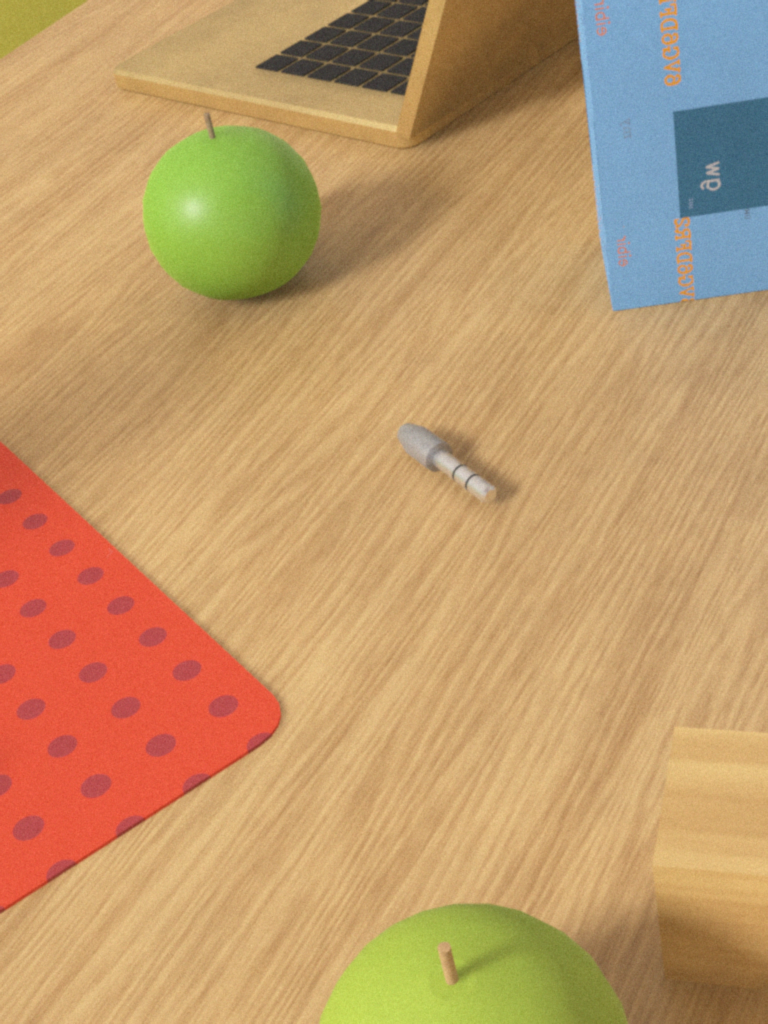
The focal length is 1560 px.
[request] Does the plug at pixel (443, 460) sit beyond the 100cm mark from the camera? Write 1 for yes and 0 for no.
[reply] 0
[request] How far does the camera sit from the point at (620, 993) in centimetres?
[reply] 35.9cm
[request] Distance of the point at (673, 941) from the lens in centimetres?
[reply] 35.0cm
[request] Please report the distance between the lens and the point at (138, 187). [centimetres]
[reply] 75.4cm
